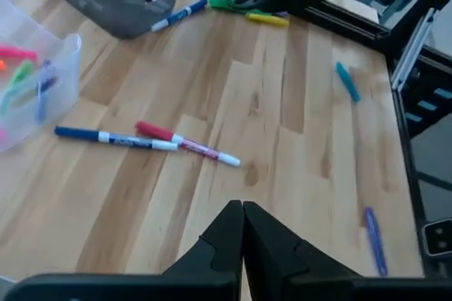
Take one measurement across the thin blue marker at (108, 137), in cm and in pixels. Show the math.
Actual size ≈ 13.6 cm
Opposite edges: (54, 129), (177, 148)
Apparent size = √((177 - 54)² + (148 - 129)²) = 124 px
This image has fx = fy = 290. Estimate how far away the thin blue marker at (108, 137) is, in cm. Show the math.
Depth = focal length · actual size / apparent size = 290 · 13.6 / 124 = 31.8 cm
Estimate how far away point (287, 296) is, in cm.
6.1
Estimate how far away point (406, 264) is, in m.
0.38
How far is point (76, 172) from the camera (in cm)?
31.1
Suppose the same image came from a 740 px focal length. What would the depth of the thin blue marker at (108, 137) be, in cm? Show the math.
Depth = focal length · actual size / apparent size = 740 · 13.6 / 124 = 81.2 cm
